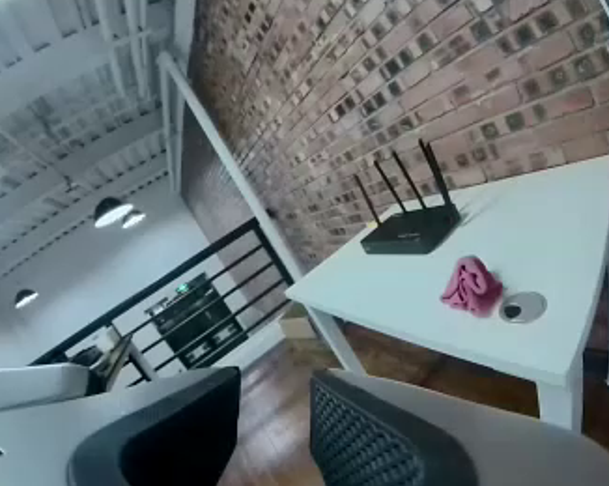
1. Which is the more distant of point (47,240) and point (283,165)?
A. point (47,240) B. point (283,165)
A
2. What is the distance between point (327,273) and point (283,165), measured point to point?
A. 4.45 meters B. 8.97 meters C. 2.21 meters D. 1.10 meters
D
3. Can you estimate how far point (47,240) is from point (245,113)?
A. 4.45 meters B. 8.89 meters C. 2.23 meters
A
